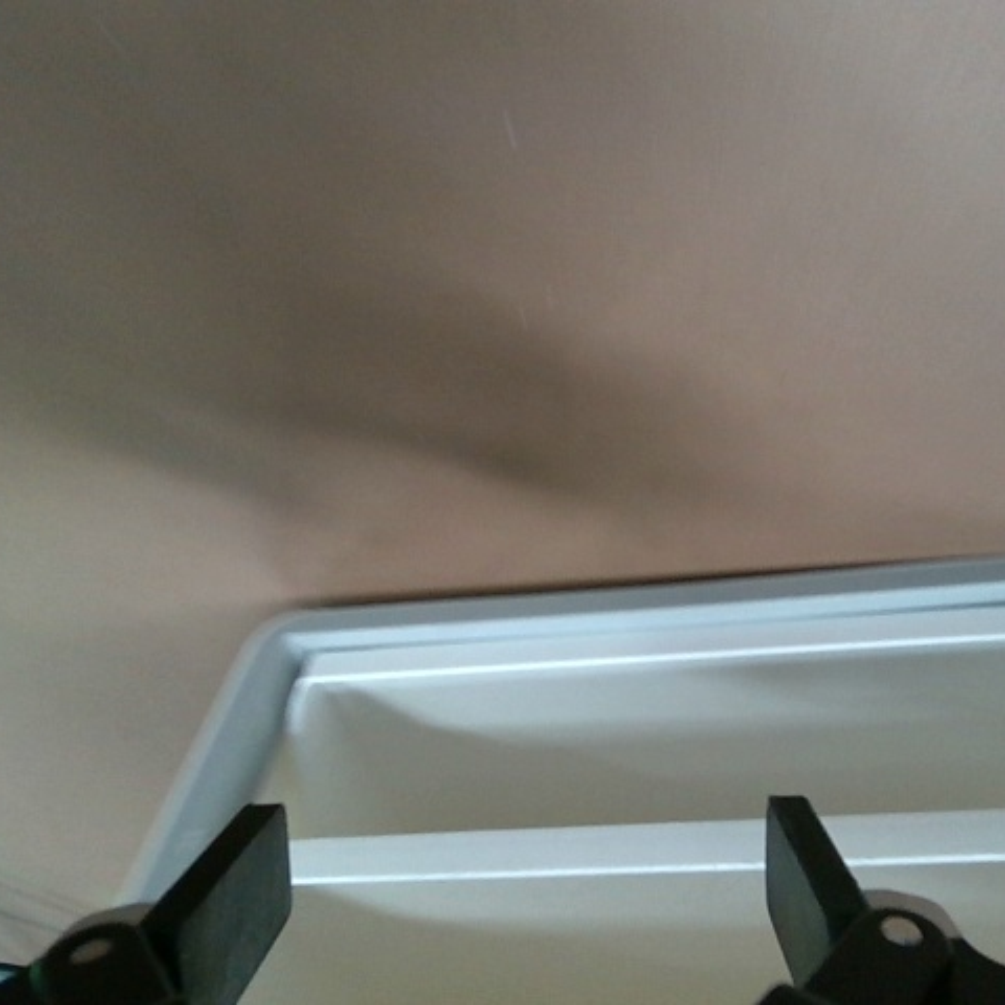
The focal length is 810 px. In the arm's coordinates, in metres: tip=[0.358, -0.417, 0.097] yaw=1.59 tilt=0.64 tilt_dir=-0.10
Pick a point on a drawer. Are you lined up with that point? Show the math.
Drawer: at (712, 715)
Where the gripper would land if it went straight down: (572, 501)
Gap right in the image ≈ 0.044 m
Gap up in the image ≈ -0.057 m
Image right, in the arm's axes = (cos(yaw), sin(yaw)) = (cos(1.59), sin(1.59)) = (-0.019, 1.000)
Image up, in the arm's axes = (-sin(yaw), cos(yaw)) = (-1.000, -0.019)
Move = gap right × image right + gap up × image up = 0.044 × (-0.019, 1.000) + (-0.057) × (-1.000, -0.019) = (0.056, 0.045) m
Target = tip + move = (0.358, -0.417) + (0.056, 0.045) = (0.414, -0.372) m
Length of the move = √(0.056² + 0.045²) = 0.072 m
Lined up (within 0.02 m)? 0.072 ≥ 0.02, so no
